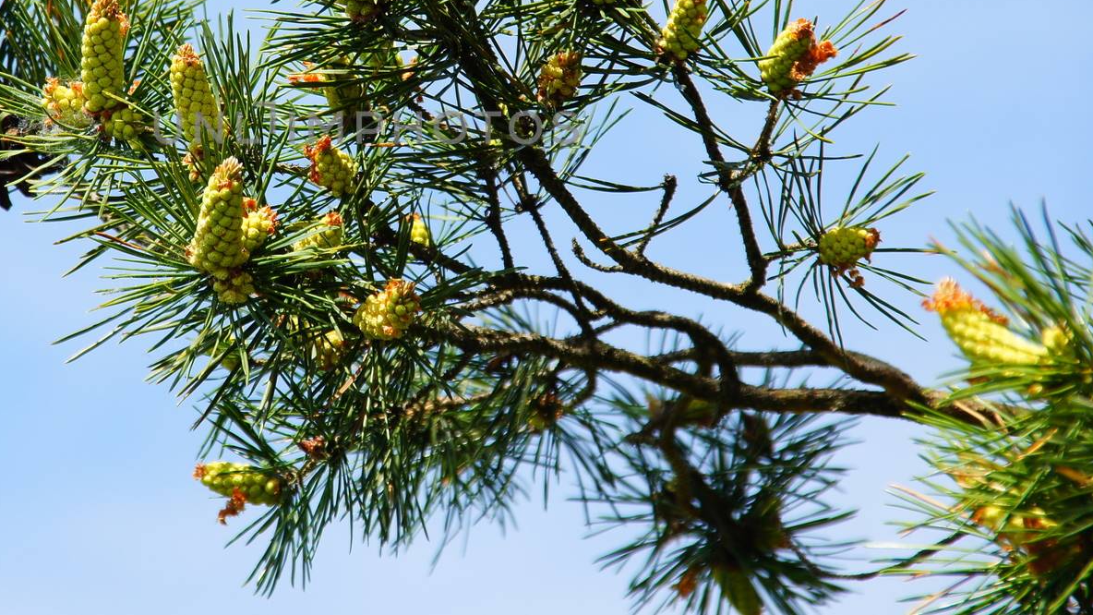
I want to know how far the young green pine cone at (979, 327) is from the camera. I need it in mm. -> 526 millimeters
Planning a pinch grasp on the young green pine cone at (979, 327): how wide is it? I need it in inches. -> 0.5 inches
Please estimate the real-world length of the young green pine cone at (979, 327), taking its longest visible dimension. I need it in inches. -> 1.3 inches
